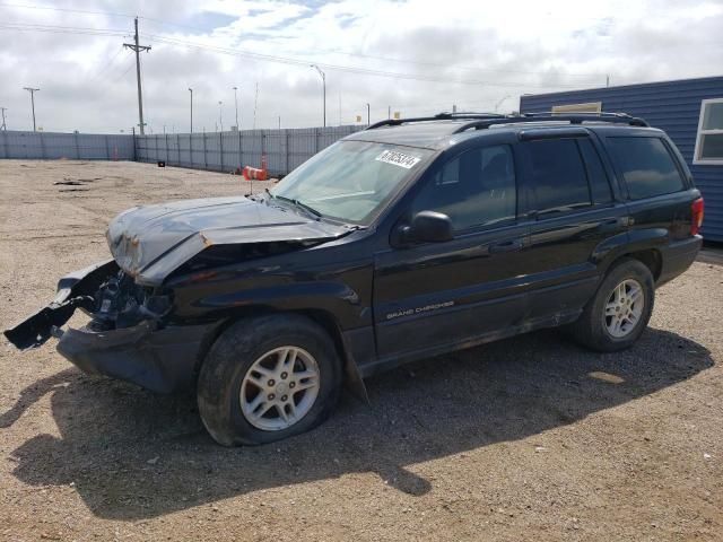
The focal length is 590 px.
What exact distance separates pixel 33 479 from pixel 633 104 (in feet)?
40.0

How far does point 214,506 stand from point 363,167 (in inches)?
96.0

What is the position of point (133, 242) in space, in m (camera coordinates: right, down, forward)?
(-1.38, -0.17, 3.59)

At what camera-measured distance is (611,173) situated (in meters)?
4.80

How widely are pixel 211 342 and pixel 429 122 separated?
264cm

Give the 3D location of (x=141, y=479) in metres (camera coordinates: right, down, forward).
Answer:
(-1.15, 1.09, 3.11)

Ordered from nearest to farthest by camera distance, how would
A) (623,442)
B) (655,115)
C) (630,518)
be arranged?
(630,518), (623,442), (655,115)

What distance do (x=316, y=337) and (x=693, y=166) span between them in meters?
10.2

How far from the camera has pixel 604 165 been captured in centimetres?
477

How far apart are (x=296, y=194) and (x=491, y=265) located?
1.53m

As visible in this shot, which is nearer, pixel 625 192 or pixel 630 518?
pixel 630 518

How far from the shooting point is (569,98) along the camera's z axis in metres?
13.0

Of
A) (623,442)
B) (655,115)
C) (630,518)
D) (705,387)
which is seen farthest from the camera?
(655,115)

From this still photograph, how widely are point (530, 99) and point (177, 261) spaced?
12.5m

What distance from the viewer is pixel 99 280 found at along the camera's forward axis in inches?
171

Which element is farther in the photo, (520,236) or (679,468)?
(520,236)

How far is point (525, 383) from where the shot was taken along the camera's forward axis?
176 inches

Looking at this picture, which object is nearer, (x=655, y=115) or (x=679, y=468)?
(x=679, y=468)

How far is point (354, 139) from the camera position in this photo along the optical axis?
189 inches

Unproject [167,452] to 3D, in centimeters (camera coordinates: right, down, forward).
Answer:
(-110, 103, 337)

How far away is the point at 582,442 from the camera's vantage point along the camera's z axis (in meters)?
3.63

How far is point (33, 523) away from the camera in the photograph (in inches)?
108

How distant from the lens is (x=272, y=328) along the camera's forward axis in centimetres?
332
